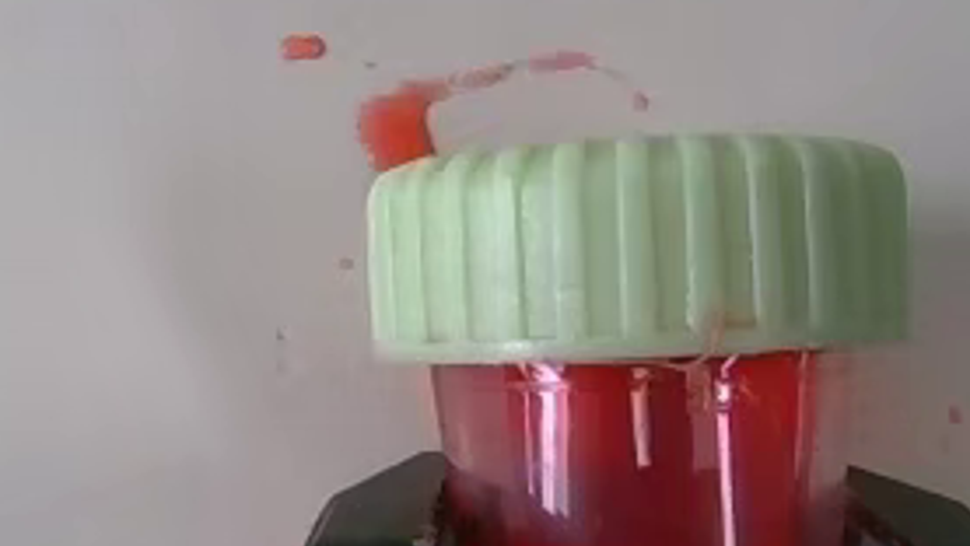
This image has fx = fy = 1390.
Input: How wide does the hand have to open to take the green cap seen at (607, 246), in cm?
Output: 1.4cm
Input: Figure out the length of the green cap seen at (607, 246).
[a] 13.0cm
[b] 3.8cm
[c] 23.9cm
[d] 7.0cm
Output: b
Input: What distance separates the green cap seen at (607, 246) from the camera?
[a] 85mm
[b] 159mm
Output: a
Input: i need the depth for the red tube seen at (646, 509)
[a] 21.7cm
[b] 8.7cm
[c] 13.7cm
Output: b
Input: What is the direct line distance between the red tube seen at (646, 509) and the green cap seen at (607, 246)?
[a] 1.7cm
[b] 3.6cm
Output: a
